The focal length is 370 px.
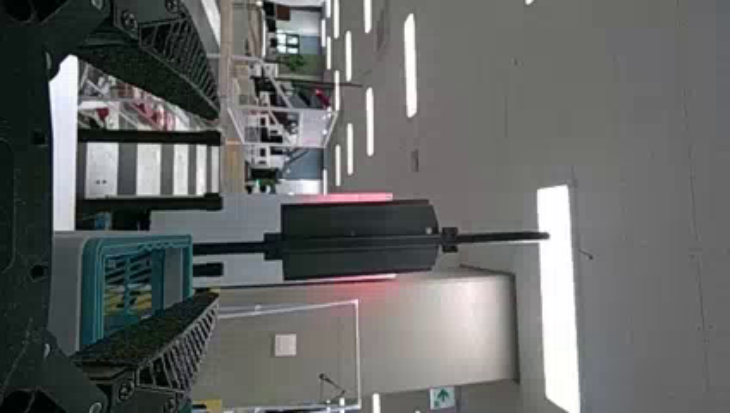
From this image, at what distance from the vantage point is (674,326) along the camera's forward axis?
153.8 centimetres

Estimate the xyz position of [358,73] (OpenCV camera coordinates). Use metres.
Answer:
(-0.116, -2.447, 6.902)

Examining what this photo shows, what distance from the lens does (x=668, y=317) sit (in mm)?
1559

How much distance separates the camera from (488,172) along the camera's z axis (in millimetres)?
2944

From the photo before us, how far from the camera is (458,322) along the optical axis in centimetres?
247.2

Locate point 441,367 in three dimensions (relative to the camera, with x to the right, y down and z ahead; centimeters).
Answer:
(49.8, 106.1, 242.3)

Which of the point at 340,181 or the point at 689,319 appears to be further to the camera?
the point at 340,181

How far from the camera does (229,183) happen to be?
545.2 centimetres

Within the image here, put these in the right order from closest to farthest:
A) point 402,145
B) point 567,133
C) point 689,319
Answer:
point 689,319 < point 567,133 < point 402,145

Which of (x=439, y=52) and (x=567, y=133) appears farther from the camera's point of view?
(x=439, y=52)

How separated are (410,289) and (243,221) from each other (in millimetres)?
1156

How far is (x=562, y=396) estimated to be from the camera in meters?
2.070

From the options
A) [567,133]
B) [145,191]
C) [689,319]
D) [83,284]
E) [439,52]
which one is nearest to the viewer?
[83,284]

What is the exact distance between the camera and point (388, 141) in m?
5.533

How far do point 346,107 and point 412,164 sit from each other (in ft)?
9.568

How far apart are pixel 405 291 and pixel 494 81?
1.745 meters

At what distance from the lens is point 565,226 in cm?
207.5

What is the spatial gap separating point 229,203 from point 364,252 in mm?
1126

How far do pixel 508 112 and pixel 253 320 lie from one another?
2.233m

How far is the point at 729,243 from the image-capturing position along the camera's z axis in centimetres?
135.6

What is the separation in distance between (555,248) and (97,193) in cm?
286.6

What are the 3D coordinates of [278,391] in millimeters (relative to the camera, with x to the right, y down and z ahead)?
(-521, 1116, 2216)

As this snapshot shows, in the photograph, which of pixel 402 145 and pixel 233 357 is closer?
pixel 233 357
